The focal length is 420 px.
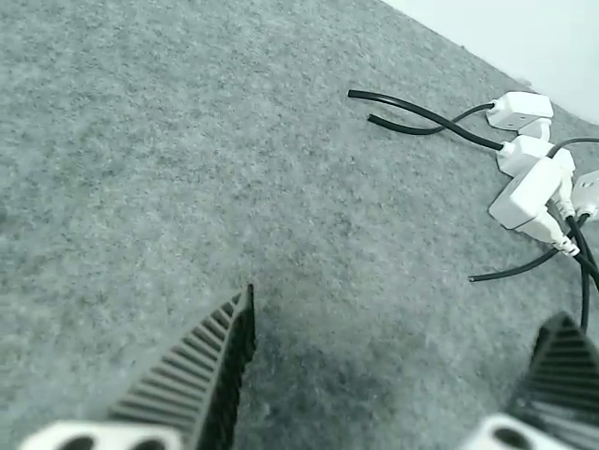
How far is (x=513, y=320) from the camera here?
0.254 metres

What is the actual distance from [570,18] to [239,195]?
354 mm

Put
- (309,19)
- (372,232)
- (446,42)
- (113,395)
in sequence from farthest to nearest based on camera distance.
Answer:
1. (446,42)
2. (309,19)
3. (372,232)
4. (113,395)

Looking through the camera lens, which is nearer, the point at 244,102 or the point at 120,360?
the point at 120,360

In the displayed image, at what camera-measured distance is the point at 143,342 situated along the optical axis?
0.164m

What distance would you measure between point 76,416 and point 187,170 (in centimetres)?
11.6

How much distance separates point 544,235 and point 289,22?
23.3 cm

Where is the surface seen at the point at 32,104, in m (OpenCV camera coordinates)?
(-0.121, -0.056, 0.193)

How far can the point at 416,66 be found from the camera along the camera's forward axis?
356 mm

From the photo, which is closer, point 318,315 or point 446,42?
point 318,315

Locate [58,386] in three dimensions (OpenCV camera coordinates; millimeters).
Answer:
(-83, 55, 146)

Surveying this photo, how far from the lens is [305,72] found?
29.0cm

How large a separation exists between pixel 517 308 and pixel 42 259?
10.06 inches

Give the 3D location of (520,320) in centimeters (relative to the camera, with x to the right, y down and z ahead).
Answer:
(13.5, 5.7, 25.7)

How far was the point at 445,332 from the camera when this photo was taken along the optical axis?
228mm

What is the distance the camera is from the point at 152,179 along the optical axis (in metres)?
0.200

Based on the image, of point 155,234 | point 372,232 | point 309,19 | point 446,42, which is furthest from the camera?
point 446,42

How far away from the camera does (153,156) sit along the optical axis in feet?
0.678

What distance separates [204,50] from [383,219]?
15.0 centimetres

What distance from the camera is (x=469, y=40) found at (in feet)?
1.327

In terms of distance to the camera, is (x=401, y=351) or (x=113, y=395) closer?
(x=113, y=395)

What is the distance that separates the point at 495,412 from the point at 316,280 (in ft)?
0.375

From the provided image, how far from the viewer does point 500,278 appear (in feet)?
0.878
